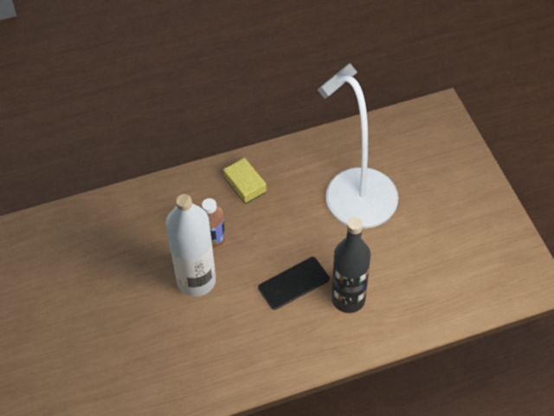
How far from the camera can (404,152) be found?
2.518 m

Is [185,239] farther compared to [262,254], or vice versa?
[262,254]

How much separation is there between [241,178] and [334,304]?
1.268ft

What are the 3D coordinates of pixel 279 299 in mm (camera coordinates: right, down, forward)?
(5, 201, 2283)

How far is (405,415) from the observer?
9.374 ft

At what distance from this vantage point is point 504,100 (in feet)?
11.439

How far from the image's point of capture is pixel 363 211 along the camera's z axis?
7.875 ft

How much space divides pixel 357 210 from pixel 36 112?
150.9cm

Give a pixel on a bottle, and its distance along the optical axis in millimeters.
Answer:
(351, 269), 2118 millimeters

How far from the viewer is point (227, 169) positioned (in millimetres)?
2450

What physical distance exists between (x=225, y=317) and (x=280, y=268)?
0.174m

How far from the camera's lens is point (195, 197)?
245.1 cm

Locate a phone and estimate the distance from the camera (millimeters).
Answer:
(293, 282), 2306 millimeters

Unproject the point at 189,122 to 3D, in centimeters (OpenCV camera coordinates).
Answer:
(-29.3, -28.4, 345.3)

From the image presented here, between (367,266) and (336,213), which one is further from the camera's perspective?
(336,213)

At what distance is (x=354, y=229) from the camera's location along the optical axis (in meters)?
2.035

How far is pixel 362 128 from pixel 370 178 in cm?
25.1

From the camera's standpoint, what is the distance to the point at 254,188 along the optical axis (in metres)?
2.418

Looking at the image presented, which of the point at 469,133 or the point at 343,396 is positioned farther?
the point at 343,396
